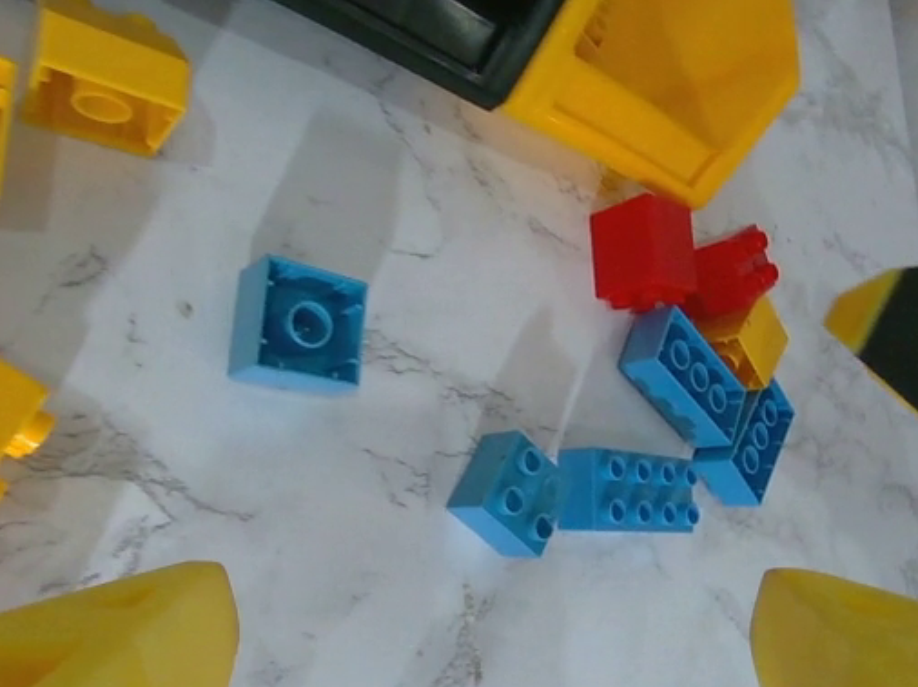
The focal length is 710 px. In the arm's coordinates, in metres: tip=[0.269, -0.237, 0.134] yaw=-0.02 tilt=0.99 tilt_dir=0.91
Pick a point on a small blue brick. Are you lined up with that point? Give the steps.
Small blue brick: at (503, 497)
Going straight down, the gripper lands at: (182, 567)
Gap right in the image ≈ 0.091 m
Gap up in the image ≈ 0.021 m
Image right, in the arm's axes = (cos(yaw), sin(yaw)) = (cos(-0.02), sin(-0.02)) = (1.000, -0.020)
Image up, in the arm's axes = (-sin(yaw), cos(yaw)) = (0.020, 1.000)
Move = gap right · image right + gap up · image up = 0.091 · (1.000, -0.020) + 0.021 · (0.020, 1.000) = (0.091, 0.019) m
New position = tip + move = (0.269, -0.237) + (0.091, 0.019) = (0.360, -0.218) m
Length of the move = √(0.091² + 0.019²) = 0.093 m
Lined up (within 0.02 m)? 0.093 ≥ 0.02, so no
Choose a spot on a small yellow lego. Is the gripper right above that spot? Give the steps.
Small yellow lego: at (109, 75)
Going straight down, the gripper lands at: (182, 567)
Gap right in the image ≈ -0.038 m
Gap up in the image ≈ 0.110 m
Image right, in the arm's axes = (cos(yaw), sin(yaw)) = (cos(-0.02), sin(-0.02)) = (1.000, -0.020)
Image up, in the arm's axes = (-sin(yaw), cos(yaw)) = (0.020, 1.000)
Move = gap right · image right + gap up · image up = -0.038 · (1.000, -0.020) + 0.110 · (0.020, 1.000) = (-0.036, 0.111) m
New position = tip + move = (0.269, -0.237) + (-0.036, 0.111) = (0.233, -0.126) m
Length of the move = √((-0.036)² + 0.111²) = 0.117 m
Lined up (within 0.02 m)? 0.117 ≥ 0.02, so no
